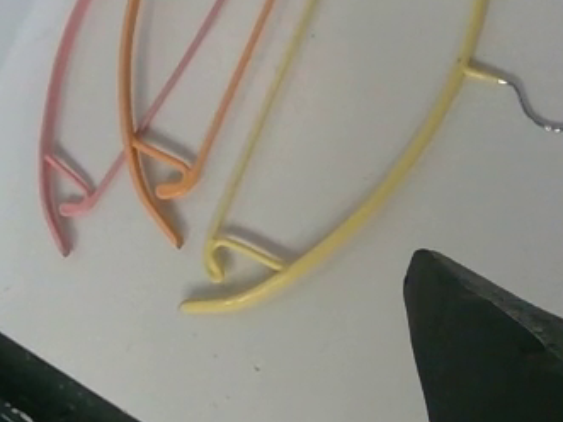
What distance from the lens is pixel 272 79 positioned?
506 mm

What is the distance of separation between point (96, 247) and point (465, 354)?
441mm

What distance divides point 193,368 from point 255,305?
6.1 cm

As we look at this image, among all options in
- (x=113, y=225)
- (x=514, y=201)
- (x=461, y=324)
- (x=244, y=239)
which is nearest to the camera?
(x=461, y=324)

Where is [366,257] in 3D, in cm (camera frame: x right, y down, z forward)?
(5.1, 2.8, 46.4)

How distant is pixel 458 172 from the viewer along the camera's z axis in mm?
454

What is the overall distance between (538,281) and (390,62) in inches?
6.39

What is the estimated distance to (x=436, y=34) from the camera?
47.5cm

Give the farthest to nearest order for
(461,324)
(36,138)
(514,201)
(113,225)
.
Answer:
(36,138) → (113,225) → (514,201) → (461,324)

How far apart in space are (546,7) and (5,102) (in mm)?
409

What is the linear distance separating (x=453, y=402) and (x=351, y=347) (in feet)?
1.097

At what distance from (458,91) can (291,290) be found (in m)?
0.162

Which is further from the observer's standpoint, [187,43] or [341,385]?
[187,43]

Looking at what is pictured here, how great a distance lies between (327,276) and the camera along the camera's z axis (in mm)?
469

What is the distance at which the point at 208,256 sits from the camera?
1.612 feet

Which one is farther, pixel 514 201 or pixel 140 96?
pixel 140 96

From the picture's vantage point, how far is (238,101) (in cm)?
51.2

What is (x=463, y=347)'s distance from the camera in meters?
0.121

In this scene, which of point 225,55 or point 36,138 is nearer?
point 225,55

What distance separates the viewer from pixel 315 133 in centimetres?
48.9

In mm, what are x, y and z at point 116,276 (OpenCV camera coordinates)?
(-119, 47, 520)

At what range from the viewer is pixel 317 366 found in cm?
46.2

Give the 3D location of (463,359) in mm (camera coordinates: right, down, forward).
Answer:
(29, 24, 121)
